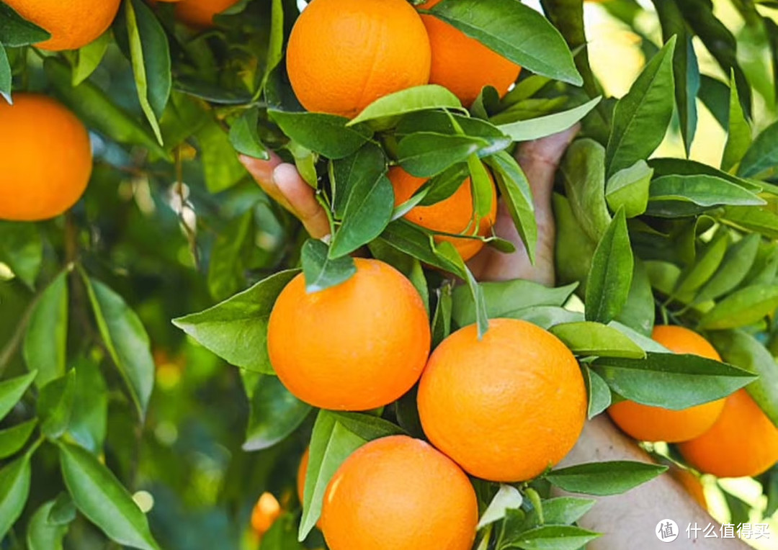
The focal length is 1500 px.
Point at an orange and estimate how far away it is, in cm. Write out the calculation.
Location: (503, 399)
Endpoints: (419, 386), (584, 414)
Size in the image = sqrt((584 - 419)^2 + (414 - 386)^2) = 167 px
Physical size ≈ 7.8 cm
Distance from the camera = focal length * physical size / size in the image = 1500 * 7.8 / 167 = 70.1 cm
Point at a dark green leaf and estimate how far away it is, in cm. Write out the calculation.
Location: (671, 379)
Endpoints: (592, 367), (750, 381)
Size in the image = sqrt((750 - 592)^2 + (381 - 367)^2) = 159 px
Physical size ≈ 7.7 cm
Distance from the camera = focal length * physical size / size in the image = 1500 * 7.7 / 159 = 72.6 cm
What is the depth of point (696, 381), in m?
0.722
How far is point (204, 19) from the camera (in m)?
0.844
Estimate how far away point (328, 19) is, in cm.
71.7
